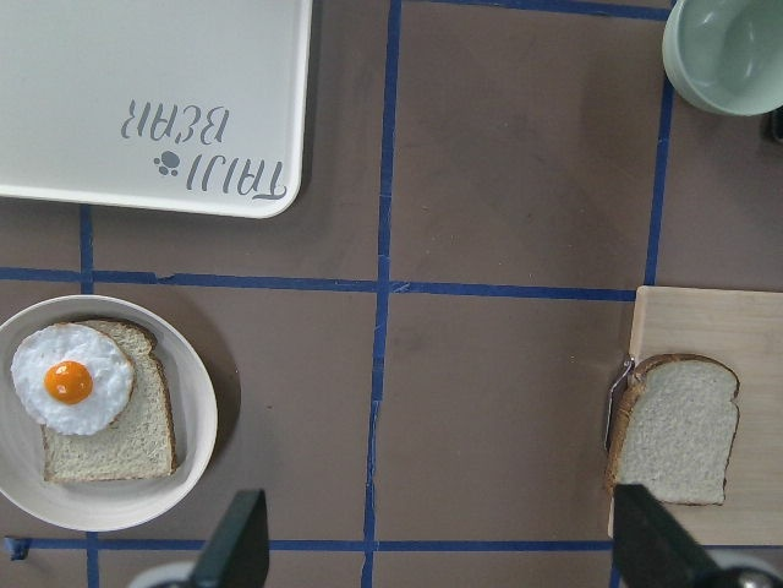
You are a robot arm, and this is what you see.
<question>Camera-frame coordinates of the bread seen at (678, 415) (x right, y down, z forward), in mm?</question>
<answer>(244, 110, 493)</answer>
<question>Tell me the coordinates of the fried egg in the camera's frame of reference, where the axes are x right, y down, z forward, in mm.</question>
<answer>(-257, 66, 443)</answer>
